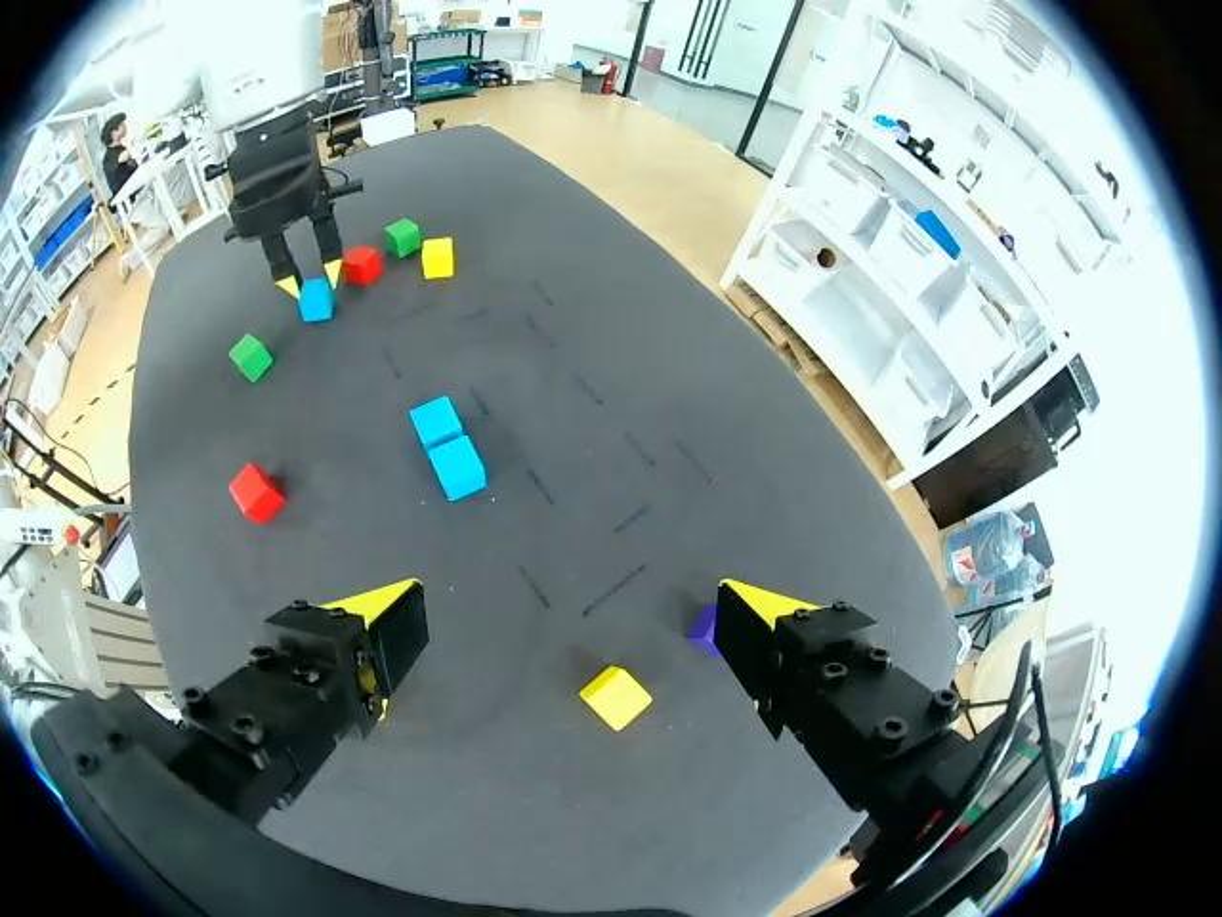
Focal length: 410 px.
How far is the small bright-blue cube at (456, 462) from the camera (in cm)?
28.1
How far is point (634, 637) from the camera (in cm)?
25.3
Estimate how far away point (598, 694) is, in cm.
20.4
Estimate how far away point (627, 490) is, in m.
0.30
